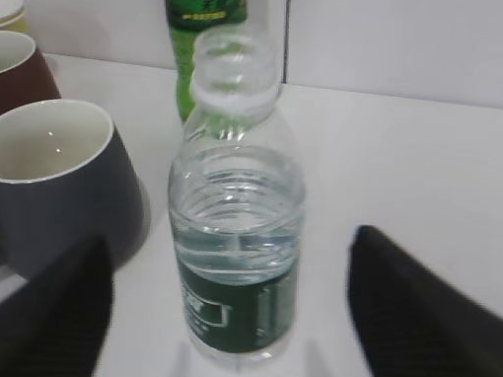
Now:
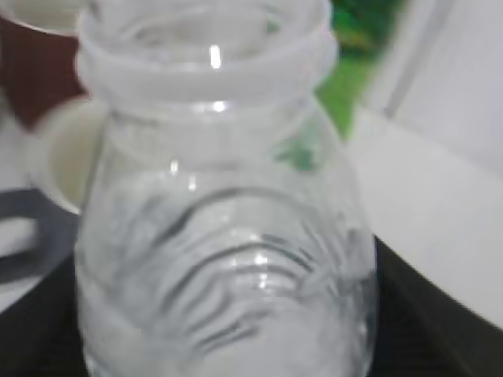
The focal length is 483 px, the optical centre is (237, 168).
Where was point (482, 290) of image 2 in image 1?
[380, 170]
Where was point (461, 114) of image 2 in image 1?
[332, 51]
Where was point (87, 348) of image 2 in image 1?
on the gripper
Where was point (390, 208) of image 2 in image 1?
[292, 137]
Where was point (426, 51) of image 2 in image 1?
[285, 11]
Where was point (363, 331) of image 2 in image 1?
moved
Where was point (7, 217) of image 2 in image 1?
out of view
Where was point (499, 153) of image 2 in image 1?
[373, 70]
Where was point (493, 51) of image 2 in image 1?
out of view
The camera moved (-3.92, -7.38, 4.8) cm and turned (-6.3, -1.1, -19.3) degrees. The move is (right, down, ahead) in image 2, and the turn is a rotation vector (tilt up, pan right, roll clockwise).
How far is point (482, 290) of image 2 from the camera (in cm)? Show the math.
Same point in image 1: (380, 170)
Lens distortion: small
With the camera's turn undone = (380, 170) rotated by (6.3, 1.1, 19.3) degrees = (390, 167)
Parallax in y = 167 - 290 = -123 px
Pixels from centre = 167 - 168 = -1 px
Depth = (focal length * move down - pixels from centre * move ahead) / parallax = (483 * (-7.38) - (-1) * 4.8) / (-123) = (-3564.54 - (-4.8)) / (-123) = -3559.74 / (-123) = 28.9 cm
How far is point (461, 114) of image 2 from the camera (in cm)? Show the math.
Same point in image 1: (332, 51)
Lens distortion: small
With the camera's turn undone = (332, 51) rotated by (6.3, 1.1, 19.3) degrees = (388, 35)
Parallax in y = 35 - 114 = -79 px
Pixels from centre = 35 - 168 = -133 px
Depth = (focal length * move down - pixels from centre * move ahead) / parallax = (483 * (-7.38) - (-133) * 4.8) / (-79) = (-3564.54 - (-638.4)) / (-79) = -2926.14 / (-79) = 37.0 cm
